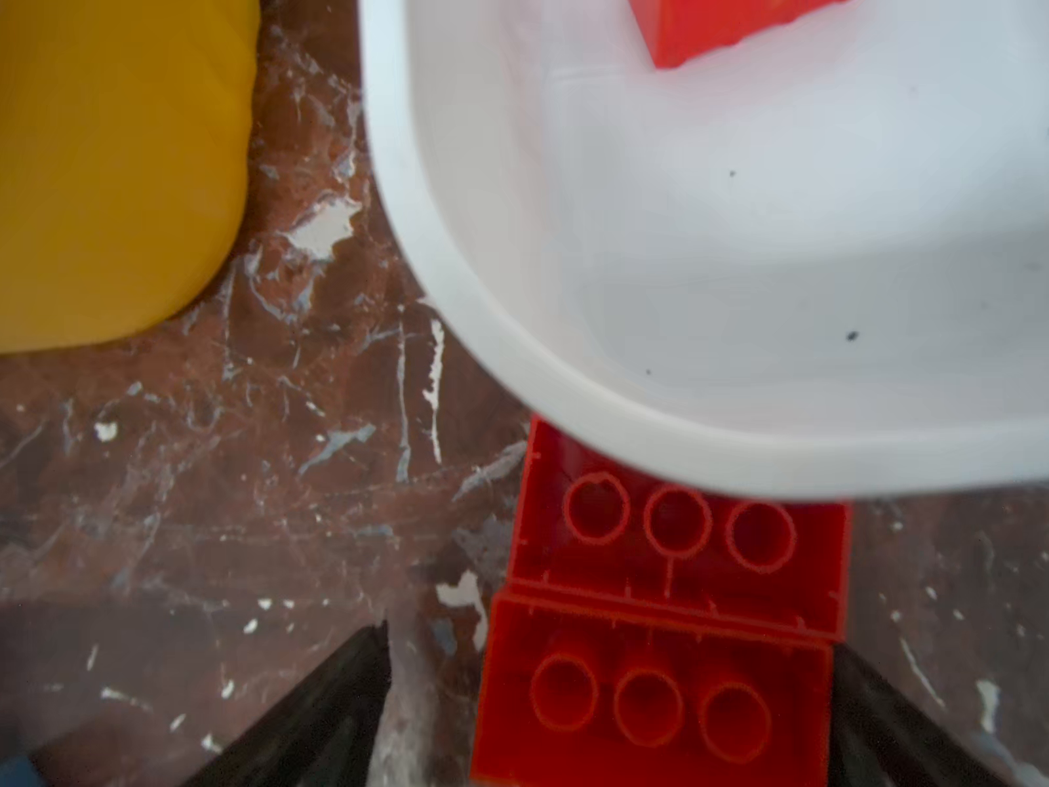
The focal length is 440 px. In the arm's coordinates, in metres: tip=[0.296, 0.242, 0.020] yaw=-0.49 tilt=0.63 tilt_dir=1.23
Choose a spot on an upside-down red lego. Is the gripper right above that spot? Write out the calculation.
Upside-down red lego: at (656, 695)
Going straight down, the gripper lands at: (582, 650)
Error right in the image ≈ 0.015 m
Error up in the image ≈ -0.005 m
Image right, in the arm's axes = (cos(yaw), sin(yaw)) = (cos(-0.49), sin(-0.49)) = (0.882, -0.471)
Image up, in the arm's axes = (-sin(yaw), cos(yaw)) = (0.471, 0.882)
Move = error right × image right + error up × image up = 0.015 × (0.882, -0.471) + (-0.005) × (0.471, 0.882) = (0.011, -0.011) m
Goal = tip + move = (0.296, 0.242) + (0.011, -0.011) = (0.307, 0.231) m
Distance to move = √(0.011² + (-0.011)²) = 0.016 m
Lined up (within 0.02 m)? 0.016 < 0.02, so yes
